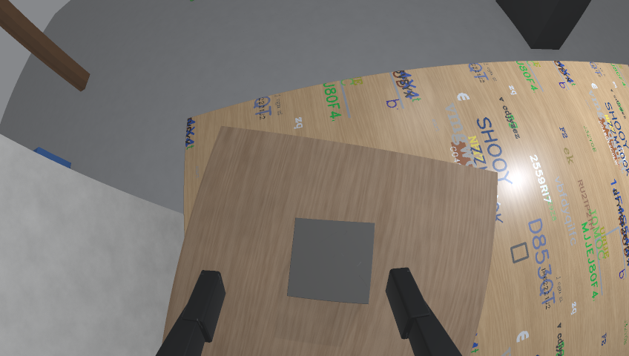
### How far away along the pointing direction is the block from the gripper fingertips? Don't use digits.
eight centimetres

### For a student exercise: find the displacement, in the gripper frame, from the fingertips to the point at (247, 345). Don't use digits.
left: six centimetres, down: seventeen centimetres and forward: eight centimetres

### Sideways adjustment for the block? Don't use digits.
right: two centimetres

### tcp to the point at (277, 216) along the approach axis, how far
Don't use digits.
sixteen centimetres

### What's the remaining forward stroke to the point at (327, 205)? Don't use digits.
sixteen centimetres

### Where does the point at (327, 205) sit laterally compared with the fingertips? Don't use digits.
right: two centimetres

### Test item: indicate whether the point at (277, 216) is located left or right of the gripper.
left

